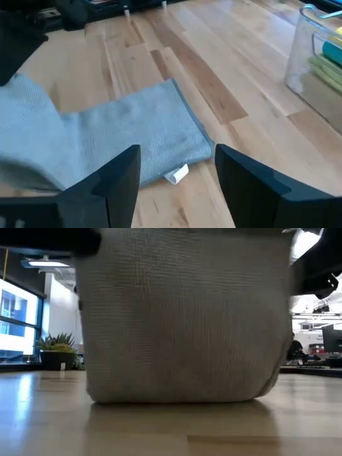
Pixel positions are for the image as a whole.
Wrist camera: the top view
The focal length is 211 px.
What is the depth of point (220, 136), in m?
0.28
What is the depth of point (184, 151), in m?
0.27
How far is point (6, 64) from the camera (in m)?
0.21
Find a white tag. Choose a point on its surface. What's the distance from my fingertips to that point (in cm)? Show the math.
Where the fingertips would meet: at (178, 153), depth ≈ 10.9 cm
White tag: at (177, 174), depth ≈ 24.6 cm
Forward = object depth - fingertip depth = 24.6 - 10.9 = 13.7 cm
Right of the fingertips ≈ 1.2 cm
Down from the fingertips ≈ 4.8 cm
Distance = √(forward² + right² + down²) = √(13.7² + 1.2² + 4.8²) = 14.6 cm
